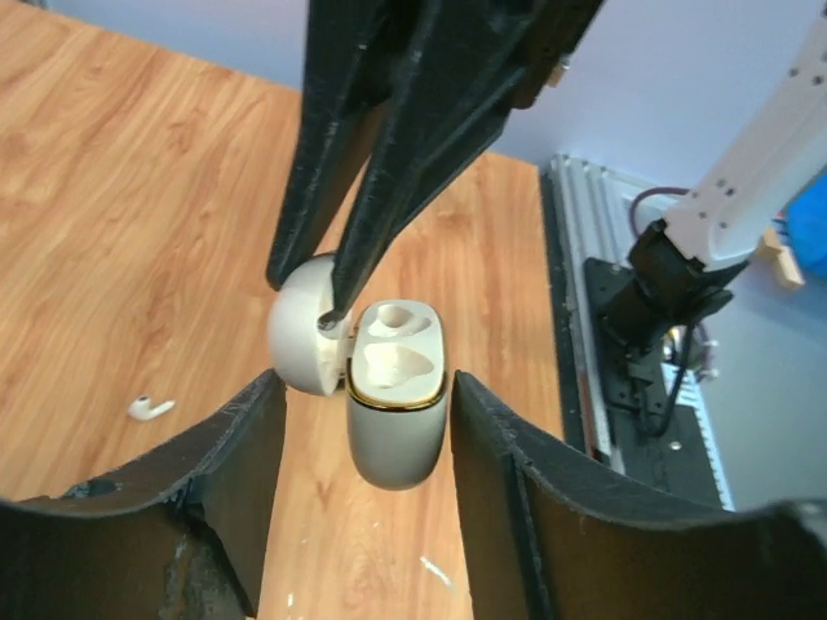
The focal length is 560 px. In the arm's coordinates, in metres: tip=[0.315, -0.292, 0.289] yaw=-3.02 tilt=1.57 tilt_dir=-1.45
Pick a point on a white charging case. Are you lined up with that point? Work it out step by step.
White charging case: at (397, 439)
Going straight down, the gripper lands at: (368, 380)
Gap right in the picture ≈ 0.002 m
Gap up in the picture ≈ -0.027 m
Picture right, in the arm's axes = (cos(yaw), sin(yaw)) = (cos(-3.02), sin(-3.02)) = (-0.993, -0.121)
Picture up, in the arm's axes = (-sin(yaw), cos(yaw)) = (0.121, -0.993)
Move = gap right × picture right + gap up × picture up = 0.002 × (-0.993, -0.121) + (-0.027) × (0.121, -0.993) = (-0.005, 0.027) m
Goal = tip + move = (0.315, -0.292) + (-0.005, 0.027) = (0.310, -0.265) m
Distance to move = √((-0.005)² + 0.027²) = 0.027 m
Lined up (within 0.02 m)? 0.027 ≥ 0.02, so no
